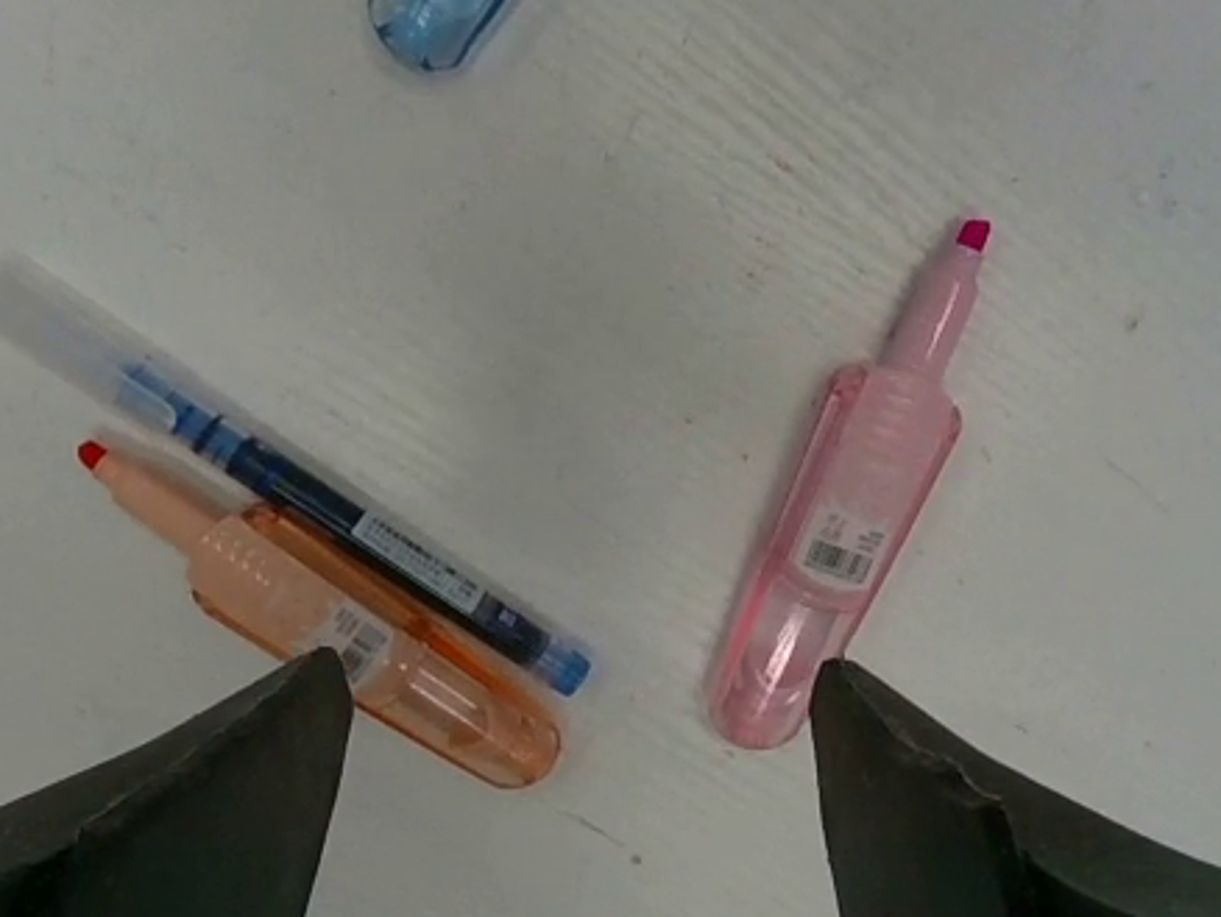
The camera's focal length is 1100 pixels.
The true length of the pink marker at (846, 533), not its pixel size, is 117 millimeters.
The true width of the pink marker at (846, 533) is 26 millimeters.
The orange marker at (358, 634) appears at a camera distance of 229 millimeters.
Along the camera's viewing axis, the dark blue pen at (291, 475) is 225 millimeters out.
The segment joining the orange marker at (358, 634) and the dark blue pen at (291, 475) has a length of 36 millimeters.
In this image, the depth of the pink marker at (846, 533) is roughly 217 millimeters.
